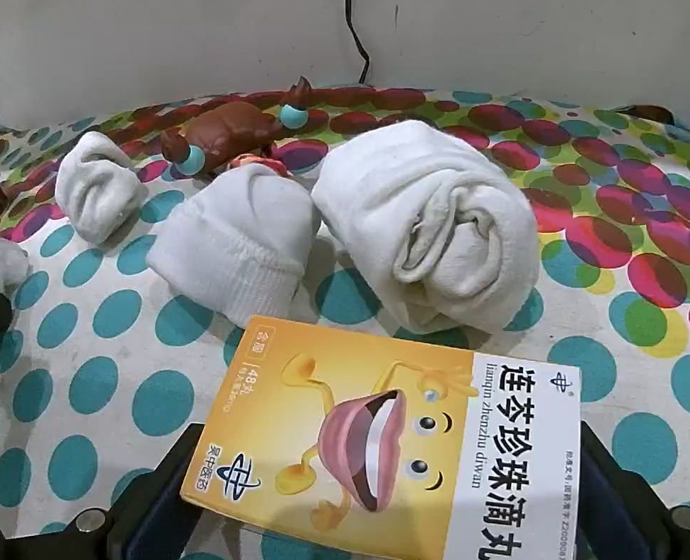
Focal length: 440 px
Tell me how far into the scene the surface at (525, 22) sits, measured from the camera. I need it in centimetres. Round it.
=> The surface at (525, 22) sits about 21 centimetres away.
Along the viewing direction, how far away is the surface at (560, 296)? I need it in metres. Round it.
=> Looks like 0.14 metres.
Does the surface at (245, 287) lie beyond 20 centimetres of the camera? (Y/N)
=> N
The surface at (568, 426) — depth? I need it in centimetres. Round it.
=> I'd say 8 centimetres.
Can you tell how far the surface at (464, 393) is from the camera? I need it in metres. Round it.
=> It's roughly 0.09 metres from the lens.
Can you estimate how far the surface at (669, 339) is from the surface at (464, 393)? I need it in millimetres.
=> ~92 millimetres
